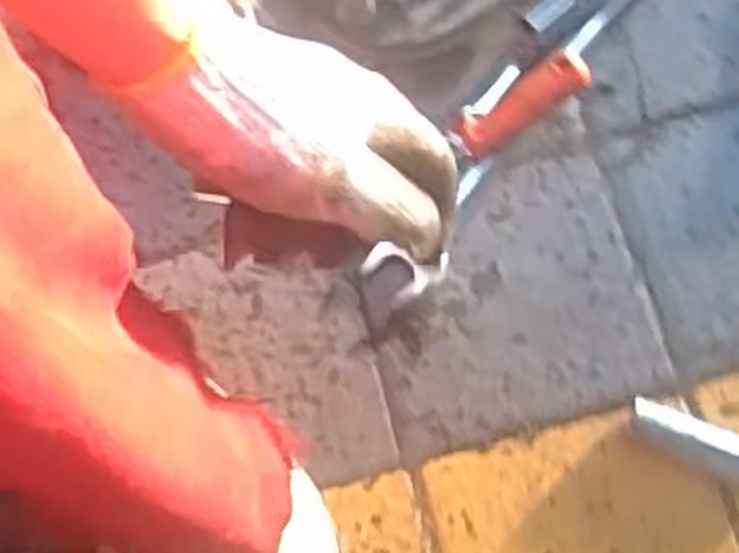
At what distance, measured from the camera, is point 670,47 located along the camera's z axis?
2.072 feet

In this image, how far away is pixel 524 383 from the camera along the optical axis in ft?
1.839

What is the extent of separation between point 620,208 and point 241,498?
299 millimetres

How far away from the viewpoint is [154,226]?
0.625 m

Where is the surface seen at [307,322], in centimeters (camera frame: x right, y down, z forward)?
(-3.5, 2.6, 58.9)

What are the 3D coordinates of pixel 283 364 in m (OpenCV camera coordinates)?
(-0.048, 0.049, 0.580)

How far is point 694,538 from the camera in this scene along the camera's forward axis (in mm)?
521

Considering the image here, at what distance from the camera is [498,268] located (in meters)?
0.584

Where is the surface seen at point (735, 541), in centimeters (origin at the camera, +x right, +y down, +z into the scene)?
(18.7, 13.5, 51.9)

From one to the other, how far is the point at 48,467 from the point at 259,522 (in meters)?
0.146

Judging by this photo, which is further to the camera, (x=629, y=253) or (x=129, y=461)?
(x=629, y=253)

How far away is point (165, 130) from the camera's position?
0.424 meters

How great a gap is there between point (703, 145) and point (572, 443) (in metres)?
0.193

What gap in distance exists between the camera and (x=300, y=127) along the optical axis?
42.3cm

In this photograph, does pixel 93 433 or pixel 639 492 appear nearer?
pixel 93 433

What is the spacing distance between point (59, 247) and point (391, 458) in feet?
0.971

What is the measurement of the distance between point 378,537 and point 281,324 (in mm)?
132

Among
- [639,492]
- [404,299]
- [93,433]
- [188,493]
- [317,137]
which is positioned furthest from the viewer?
[404,299]

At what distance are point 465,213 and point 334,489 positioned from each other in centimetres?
17.7

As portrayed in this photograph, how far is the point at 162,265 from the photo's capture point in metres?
0.610

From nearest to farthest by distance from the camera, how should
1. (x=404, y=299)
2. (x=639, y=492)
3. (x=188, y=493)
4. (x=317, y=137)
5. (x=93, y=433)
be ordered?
(x=93, y=433), (x=188, y=493), (x=317, y=137), (x=639, y=492), (x=404, y=299)

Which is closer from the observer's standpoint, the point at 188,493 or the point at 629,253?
the point at 188,493

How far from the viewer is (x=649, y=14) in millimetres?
639
